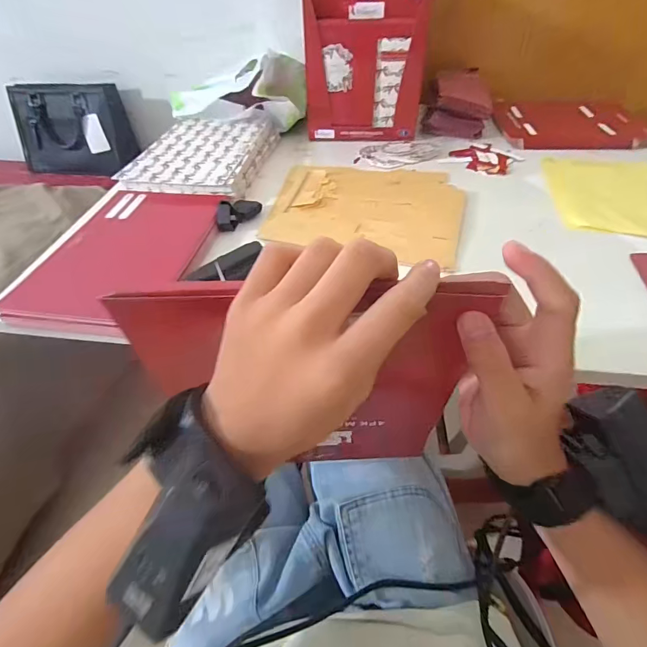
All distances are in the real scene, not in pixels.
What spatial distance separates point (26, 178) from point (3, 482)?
2.624ft

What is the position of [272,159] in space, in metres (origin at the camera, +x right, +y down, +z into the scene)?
(-0.091, -0.297, 0.703)

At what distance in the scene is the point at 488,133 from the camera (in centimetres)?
73.9

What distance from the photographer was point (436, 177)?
626mm

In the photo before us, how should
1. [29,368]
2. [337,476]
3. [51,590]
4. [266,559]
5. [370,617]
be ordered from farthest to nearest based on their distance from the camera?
[29,368], [337,476], [266,559], [370,617], [51,590]

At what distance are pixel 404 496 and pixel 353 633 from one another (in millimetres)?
118

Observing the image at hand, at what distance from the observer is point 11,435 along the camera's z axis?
644 mm

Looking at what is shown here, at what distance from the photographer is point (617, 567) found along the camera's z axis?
221mm

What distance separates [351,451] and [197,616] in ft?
0.628

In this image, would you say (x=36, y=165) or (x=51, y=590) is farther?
(x=36, y=165)

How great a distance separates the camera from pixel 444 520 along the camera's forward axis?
0.419 meters

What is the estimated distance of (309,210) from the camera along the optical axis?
0.561m

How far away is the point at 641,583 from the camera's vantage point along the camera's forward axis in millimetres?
216

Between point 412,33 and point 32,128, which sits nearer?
point 412,33

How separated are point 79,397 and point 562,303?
78.1cm

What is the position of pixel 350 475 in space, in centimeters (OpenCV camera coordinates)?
(2.8, 15.4, 41.6)

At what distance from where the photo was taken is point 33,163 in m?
0.990

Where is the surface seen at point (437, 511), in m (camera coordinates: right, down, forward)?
(0.116, 0.189, 0.416)

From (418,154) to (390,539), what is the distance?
0.586m

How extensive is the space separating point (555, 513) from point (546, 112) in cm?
84.5

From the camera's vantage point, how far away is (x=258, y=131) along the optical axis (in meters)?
0.694

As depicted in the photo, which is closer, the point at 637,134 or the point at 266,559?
the point at 266,559

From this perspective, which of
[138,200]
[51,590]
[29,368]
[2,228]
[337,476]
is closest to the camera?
[51,590]
